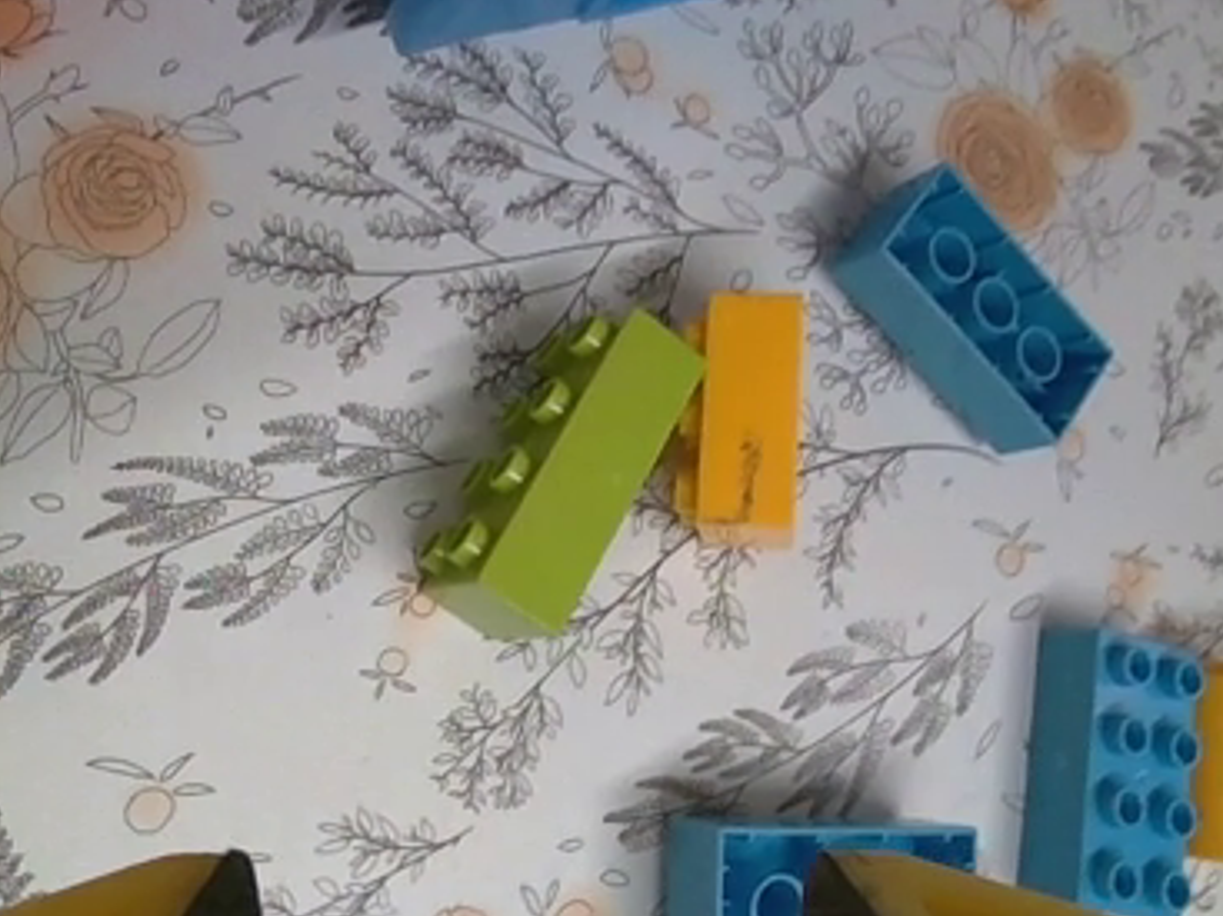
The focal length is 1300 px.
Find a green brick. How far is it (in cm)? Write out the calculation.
Position in the image: (588, 434)
Endpoints: (474, 624), (654, 320)
Size in pixels = √((654 - 474)² + (624 - 320)²) = 353 px
True size ≈ 6.7 cm
Depth = focal length · true size / size in pixels = 1300 · 6.7 / 353 = 24.7 cm
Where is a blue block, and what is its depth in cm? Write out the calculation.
Position in the image: (938, 271)
Endpoints: (913, 370), (1036, 262)
Size in pixels = √((1036 - 913)² + (370 - 262)²) = 164 px
True size ≈ 3.8 cm
Depth = focal length · true size / size in pixels = 1300 · 3.8 / 164 = 30.1 cm
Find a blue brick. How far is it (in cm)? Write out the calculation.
Position in the image: (1114, 751)
Endpoints: (1027, 768), (1190, 782)
Size in pixels = √((1190 - 1027)² + (782 - 768)²) = 164 px
True size ≈ 3.7 cm
Depth = focal length · true size / size in pixels = 1300 · 3.7 / 164 = 29.3 cm
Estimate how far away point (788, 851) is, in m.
0.258
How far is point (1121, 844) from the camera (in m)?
0.292
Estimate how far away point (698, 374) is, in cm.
25.4
